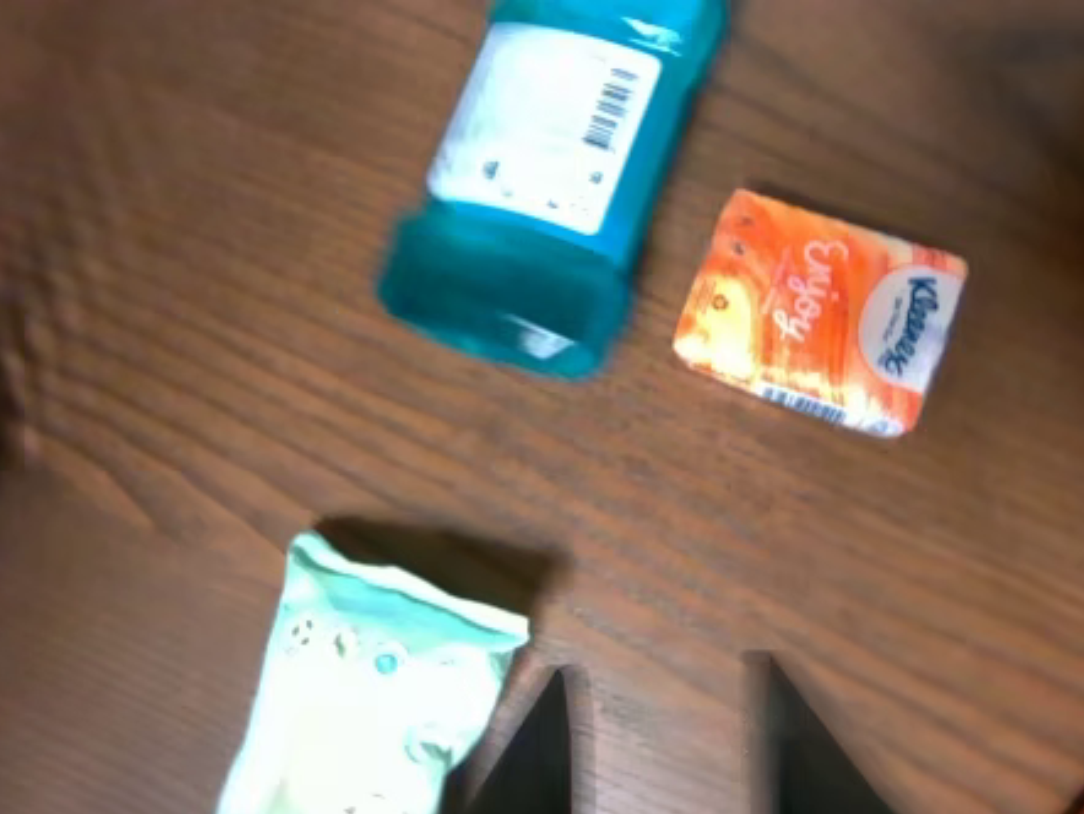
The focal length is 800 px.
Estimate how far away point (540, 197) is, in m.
0.23
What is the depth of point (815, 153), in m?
0.27
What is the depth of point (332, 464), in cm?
26.6
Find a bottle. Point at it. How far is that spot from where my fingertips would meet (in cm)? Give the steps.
Where the fingertips would meet: pixel (643, 729), depth ≈ 9.5 cm
Bottle: pixel (513, 256), depth ≈ 23.3 cm
Ahead = object depth - fingertip depth = 23.3 - 9.5 = 13.8 cm
Right of the fingertips ≈ -3.8 cm
Down from the fingertips ≈ -8.8 cm
Distance = √(ahead² + right² + down²) = √(13.8² + (-3.8)² + (-8.8)²) = 16.8 cm
